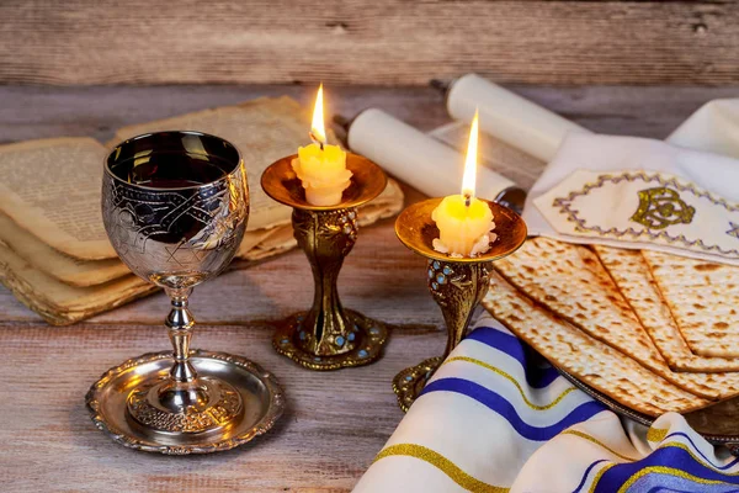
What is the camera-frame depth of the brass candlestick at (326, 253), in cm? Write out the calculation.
Opposite edges: (346, 153), (352, 366)
Real size across the view ~ 11.5 cm
Size in the image = sqrt((352 - 346)**2 + (366 - 153)**2) = 213 px
Focal length ~ 1780 px
Distance from the camera = focal length * real size / size in the image = 1780 * 11.5 / 213 = 96.1 cm
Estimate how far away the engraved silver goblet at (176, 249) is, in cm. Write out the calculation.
Opposite edges: (184, 131), (184, 455)
Real size across the view ~ 16.3 cm
Size in the image = 455 - 131 = 324 px
Distance from the camera = focal length * real size / size in the image = 1780 * 16.3 / 324 = 89.5 cm
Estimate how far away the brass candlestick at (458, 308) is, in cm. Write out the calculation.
Opposite edges: (518, 214), (399, 405)
Real size across the view ~ 11.3 cm
Size in the image = sqrt((518 - 399)**2 + (405 - 214)**2) = 225 px
Distance from the camera = focal length * real size / size in the image = 1780 * 11.3 / 225 = 89.4 cm
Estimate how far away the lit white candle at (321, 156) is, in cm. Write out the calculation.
Opposite edges: (321, 84), (318, 206)
Real size across the view ~ 6.3 cm
Size in the image = sqrt((321 - 318)**2 + (206 - 84)**2) = 122 px
Distance from the camera = focal length * real size / size in the image = 1780 * 6.3 / 122 = 91.9 cm
